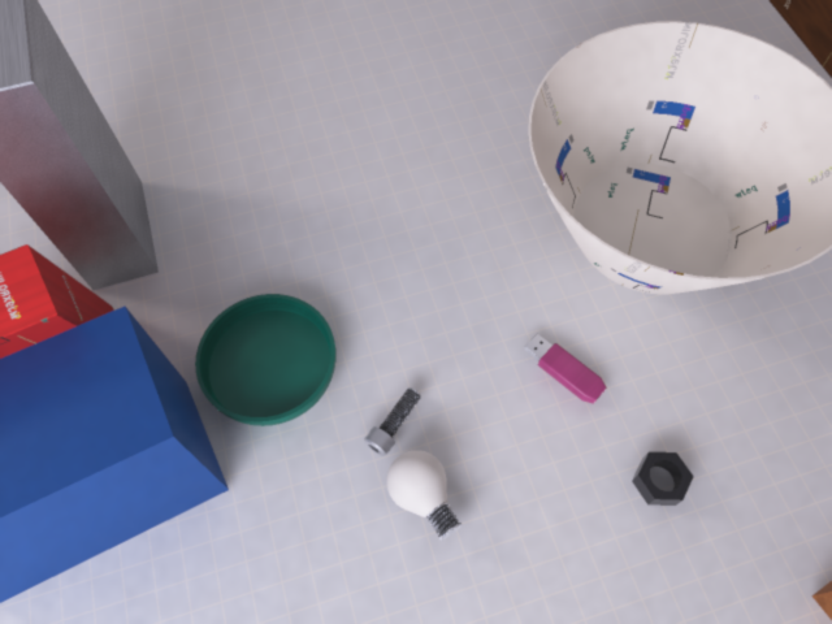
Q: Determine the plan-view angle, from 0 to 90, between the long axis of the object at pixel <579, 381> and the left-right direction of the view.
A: 43 degrees
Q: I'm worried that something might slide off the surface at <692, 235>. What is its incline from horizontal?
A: 0 degrees
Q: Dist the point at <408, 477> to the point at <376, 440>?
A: 3 cm
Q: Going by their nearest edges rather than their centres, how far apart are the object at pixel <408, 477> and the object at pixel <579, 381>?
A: 9 cm
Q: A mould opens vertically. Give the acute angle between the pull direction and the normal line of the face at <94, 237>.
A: 90 degrees
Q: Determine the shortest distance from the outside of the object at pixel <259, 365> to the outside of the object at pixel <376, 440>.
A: 3 cm
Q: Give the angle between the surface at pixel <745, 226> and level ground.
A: 64 degrees
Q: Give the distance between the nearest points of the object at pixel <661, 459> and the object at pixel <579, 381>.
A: 4 cm
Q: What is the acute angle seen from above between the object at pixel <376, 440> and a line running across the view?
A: 56 degrees
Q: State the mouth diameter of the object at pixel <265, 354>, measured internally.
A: 8 cm
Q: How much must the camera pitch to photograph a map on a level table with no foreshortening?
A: 28 degrees
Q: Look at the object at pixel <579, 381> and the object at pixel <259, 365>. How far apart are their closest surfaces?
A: 11 cm
